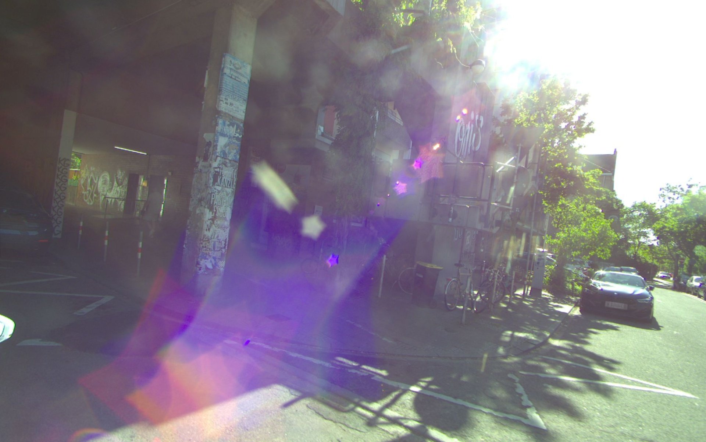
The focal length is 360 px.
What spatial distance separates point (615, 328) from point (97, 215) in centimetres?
2266

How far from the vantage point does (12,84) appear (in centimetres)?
1353

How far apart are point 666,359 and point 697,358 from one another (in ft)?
3.55

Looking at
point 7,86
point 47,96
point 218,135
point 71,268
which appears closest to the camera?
point 218,135

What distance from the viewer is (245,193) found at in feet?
45.7

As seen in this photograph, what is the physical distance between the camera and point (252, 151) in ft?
42.4

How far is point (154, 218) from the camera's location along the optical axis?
12652 millimetres

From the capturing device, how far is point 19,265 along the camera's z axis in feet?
23.7

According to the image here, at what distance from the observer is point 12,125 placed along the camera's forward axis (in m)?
13.1

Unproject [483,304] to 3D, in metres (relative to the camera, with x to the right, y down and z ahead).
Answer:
(3.13, 1.71, 8.81)

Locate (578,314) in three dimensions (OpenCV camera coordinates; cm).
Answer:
(683, 244, 1106)

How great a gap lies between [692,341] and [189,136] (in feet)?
52.3

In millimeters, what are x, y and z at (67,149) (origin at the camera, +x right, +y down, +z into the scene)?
(-8197, -2222, 10340)

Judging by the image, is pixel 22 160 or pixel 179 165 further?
pixel 179 165

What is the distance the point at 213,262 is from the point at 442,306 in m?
5.01

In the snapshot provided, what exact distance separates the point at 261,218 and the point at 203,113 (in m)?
7.61

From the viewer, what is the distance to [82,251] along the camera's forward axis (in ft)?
29.2

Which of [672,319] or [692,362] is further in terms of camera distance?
[672,319]

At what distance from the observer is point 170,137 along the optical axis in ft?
41.3

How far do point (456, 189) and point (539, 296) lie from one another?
321 inches

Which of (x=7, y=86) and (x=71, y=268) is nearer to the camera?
(x=71, y=268)

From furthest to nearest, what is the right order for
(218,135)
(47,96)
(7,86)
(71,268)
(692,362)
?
(7,86) > (47,96) > (71,268) > (692,362) > (218,135)

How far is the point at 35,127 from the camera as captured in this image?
1153 cm
